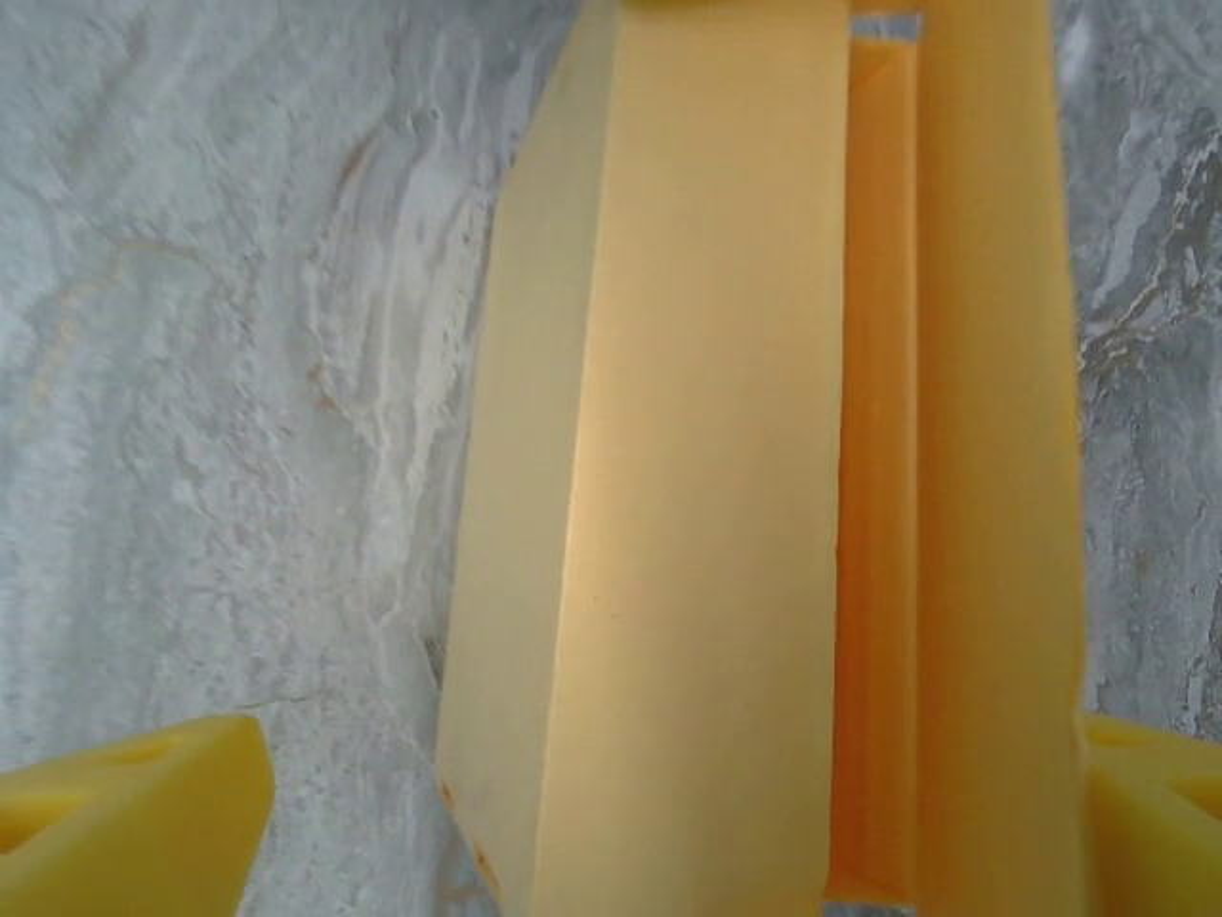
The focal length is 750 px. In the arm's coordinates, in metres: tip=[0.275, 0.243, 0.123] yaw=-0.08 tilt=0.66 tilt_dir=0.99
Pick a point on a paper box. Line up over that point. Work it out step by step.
Paper box: at (688, 480)
Where the gripper would land: (622, 741)
Gap right in the picture ≈ 0.009 m
Gap up in the picture ≈ 0.033 m
Picture right, in the arm's axes = (cos(yaw), sin(yaw)) = (cos(-0.08), sin(-0.08)) = (0.997, -0.080)
Picture up, in the arm's axes = (-sin(yaw), cos(yaw)) = (0.080, 0.997)
Move = gap right × picture right + gap up × picture up = 0.009 × (0.997, -0.080) + 0.033 × (0.080, 0.997) = (0.012, 0.032) m
New position = tip + move = (0.275, 0.243) + (0.012, 0.032) = (0.287, 0.275) m
Distance to move = √(0.012² + 0.032²) = 0.034 m
Lined up before the move (within 0.02 m)? 0.034 ≥ 0.02, so no
